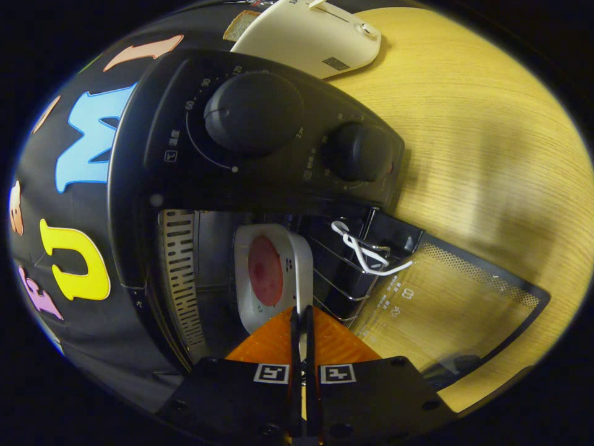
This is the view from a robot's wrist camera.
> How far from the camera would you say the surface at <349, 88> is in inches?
8.1 inches
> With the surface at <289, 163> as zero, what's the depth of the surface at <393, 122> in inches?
2.7 inches
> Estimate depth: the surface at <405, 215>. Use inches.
5.7 inches
